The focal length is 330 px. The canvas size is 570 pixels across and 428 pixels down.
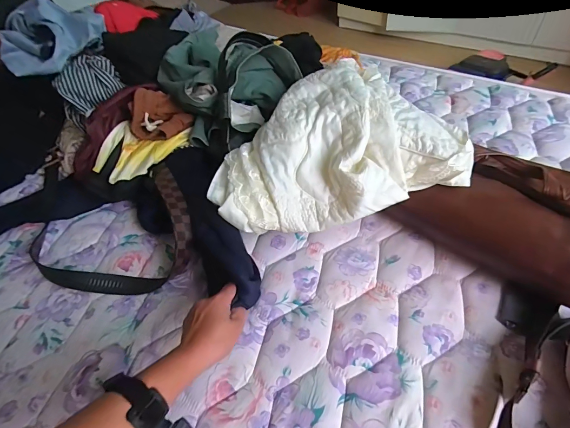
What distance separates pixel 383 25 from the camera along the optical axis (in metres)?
1.88

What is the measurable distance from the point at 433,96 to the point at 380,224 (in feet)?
1.50

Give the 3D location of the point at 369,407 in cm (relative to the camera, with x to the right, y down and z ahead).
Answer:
(10.7, 24.4, 42.0)

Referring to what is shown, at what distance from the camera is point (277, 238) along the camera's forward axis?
0.60 metres

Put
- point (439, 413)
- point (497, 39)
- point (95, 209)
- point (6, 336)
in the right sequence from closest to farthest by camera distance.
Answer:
point (439, 413) < point (6, 336) < point (95, 209) < point (497, 39)

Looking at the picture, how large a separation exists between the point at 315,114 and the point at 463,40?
68.13 inches

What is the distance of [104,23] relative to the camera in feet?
2.67

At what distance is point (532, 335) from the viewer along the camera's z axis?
0.44 meters

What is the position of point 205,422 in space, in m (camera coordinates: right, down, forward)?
(-0.101, 0.266, 0.425)

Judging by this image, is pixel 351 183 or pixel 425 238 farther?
pixel 425 238

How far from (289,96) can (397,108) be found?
0.603 feet

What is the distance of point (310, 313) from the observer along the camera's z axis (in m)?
0.50

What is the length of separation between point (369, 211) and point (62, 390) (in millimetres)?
509

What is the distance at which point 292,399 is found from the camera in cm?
43.4

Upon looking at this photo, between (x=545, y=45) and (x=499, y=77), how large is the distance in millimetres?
444

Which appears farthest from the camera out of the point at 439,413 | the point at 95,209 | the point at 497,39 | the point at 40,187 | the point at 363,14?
the point at 363,14

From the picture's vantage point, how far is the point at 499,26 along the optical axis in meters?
1.71

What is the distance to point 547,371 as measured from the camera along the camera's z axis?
0.42m

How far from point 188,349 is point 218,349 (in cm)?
3.4

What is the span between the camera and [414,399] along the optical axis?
1.378 feet

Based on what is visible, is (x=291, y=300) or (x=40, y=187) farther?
(x=40, y=187)

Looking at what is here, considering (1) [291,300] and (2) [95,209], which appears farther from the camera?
(2) [95,209]

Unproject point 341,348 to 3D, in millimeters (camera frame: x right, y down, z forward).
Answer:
(80, 189, 469)
